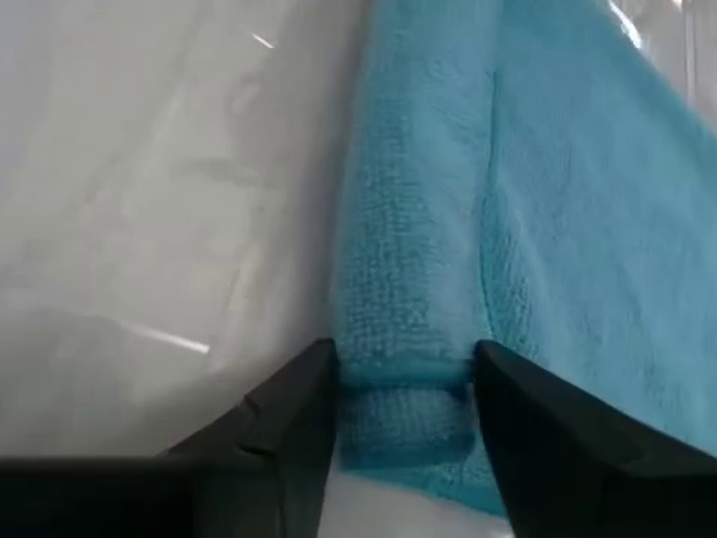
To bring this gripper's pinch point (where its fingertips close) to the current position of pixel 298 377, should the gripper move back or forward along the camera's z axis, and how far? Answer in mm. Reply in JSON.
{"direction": "back", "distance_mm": 28}

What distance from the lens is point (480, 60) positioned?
14.2 cm

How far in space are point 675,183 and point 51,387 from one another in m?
0.25

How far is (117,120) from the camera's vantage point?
10.9 cm

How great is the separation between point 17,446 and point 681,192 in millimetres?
260

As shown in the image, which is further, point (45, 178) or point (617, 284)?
point (617, 284)

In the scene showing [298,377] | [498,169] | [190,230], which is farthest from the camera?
[498,169]

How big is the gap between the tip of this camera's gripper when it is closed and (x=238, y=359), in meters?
0.04

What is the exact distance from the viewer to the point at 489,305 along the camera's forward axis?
0.470 ft

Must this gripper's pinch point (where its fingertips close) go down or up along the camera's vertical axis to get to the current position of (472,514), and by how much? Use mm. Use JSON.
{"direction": "down", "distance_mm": 51}

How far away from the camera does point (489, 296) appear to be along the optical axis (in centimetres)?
14.4

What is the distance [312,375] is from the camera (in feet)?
0.27

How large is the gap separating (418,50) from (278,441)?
4.31 inches

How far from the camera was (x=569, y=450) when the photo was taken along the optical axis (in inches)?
2.56

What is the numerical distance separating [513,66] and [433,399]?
0.435ft

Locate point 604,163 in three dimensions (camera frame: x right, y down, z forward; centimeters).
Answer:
(9.9, -4.3, 19.5)

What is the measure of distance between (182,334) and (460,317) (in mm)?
60

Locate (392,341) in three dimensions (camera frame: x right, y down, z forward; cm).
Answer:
(0.7, 1.5, 9.7)

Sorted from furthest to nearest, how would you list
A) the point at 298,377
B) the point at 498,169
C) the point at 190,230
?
the point at 498,169
the point at 190,230
the point at 298,377

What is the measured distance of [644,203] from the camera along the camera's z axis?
0.671ft

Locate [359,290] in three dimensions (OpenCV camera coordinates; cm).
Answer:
(0.0, 0.5, 10.4)

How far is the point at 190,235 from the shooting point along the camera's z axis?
0.11 meters

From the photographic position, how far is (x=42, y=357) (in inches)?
3.60

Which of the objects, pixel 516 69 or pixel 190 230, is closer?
pixel 190 230

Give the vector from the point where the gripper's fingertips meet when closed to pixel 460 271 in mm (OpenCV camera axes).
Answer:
(12, -18, 1)

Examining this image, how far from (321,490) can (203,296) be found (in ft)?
0.16
